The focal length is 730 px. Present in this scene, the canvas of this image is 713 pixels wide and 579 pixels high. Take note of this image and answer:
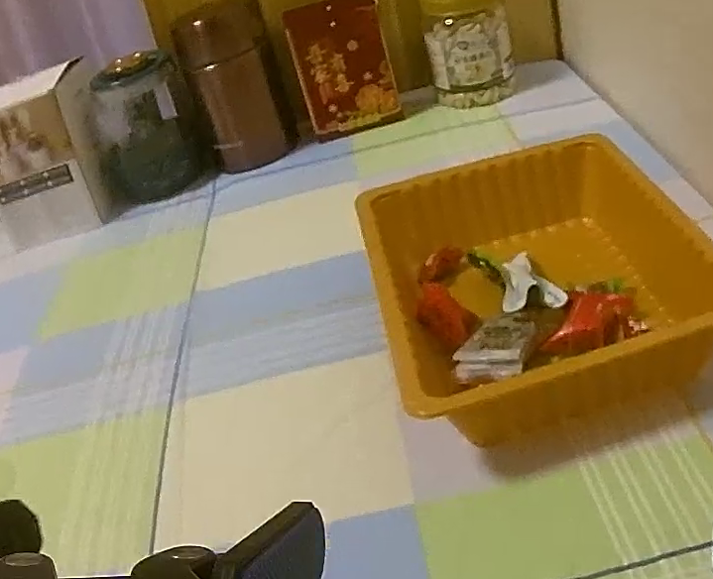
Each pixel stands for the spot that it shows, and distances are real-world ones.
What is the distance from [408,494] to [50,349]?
1.379ft

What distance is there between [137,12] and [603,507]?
162.5cm

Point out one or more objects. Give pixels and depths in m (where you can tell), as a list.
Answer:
- wrapped snacks (523, 311): 0.486 m
- ribbed orange plastic tray (711, 301)

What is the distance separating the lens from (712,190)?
22.62 inches

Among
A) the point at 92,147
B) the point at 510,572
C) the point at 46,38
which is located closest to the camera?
the point at 510,572

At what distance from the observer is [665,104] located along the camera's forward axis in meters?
0.633

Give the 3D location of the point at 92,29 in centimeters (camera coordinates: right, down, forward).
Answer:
(-66.9, -63.0, 167.0)

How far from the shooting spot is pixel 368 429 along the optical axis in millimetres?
477

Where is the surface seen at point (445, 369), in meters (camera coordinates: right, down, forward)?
(0.058, 0.052, 0.478)

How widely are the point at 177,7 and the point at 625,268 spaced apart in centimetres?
63.8

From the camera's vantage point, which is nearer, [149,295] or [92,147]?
[149,295]

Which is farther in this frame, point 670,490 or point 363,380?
point 363,380

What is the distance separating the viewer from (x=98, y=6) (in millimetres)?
1639

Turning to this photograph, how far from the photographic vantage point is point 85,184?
2.760 ft

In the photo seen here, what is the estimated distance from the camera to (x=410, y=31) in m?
0.905

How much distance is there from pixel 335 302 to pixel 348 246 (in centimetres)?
8.4

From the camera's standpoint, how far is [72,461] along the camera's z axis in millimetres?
536

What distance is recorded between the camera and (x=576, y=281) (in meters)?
0.543
